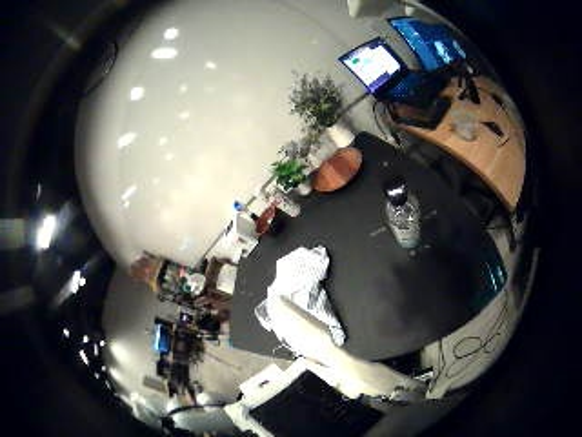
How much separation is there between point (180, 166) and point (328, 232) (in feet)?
3.473

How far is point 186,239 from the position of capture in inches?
51.96

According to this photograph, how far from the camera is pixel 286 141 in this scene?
0.745 meters

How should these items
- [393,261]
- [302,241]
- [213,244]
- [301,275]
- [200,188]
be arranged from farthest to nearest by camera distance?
[213,244], [200,188], [302,241], [301,275], [393,261]

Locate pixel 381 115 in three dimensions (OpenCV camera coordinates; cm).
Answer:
(53.7, -59.1, 59.2)

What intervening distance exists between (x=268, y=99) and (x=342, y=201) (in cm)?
64.7

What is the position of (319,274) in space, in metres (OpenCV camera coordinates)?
(0.086, 0.172, 0.382)

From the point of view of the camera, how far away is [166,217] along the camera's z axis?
109.2cm

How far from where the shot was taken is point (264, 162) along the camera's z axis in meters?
0.837

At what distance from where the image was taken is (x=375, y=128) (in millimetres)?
657

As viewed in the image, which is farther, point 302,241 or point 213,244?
point 213,244

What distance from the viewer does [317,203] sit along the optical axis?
0.640 m

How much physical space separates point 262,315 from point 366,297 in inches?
13.25

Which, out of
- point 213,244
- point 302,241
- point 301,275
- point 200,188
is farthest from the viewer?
point 213,244

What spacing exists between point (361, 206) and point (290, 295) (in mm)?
379

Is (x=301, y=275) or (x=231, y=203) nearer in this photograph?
(x=301, y=275)

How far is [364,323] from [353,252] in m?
0.202

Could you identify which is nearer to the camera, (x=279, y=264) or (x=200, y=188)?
(x=279, y=264)

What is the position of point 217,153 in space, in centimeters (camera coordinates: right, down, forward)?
(-46.4, -39.6, 76.6)

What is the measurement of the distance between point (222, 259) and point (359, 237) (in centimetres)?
167.8

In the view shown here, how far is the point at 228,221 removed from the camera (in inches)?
45.75

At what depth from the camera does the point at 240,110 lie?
608 millimetres

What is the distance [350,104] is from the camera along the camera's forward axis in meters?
0.578
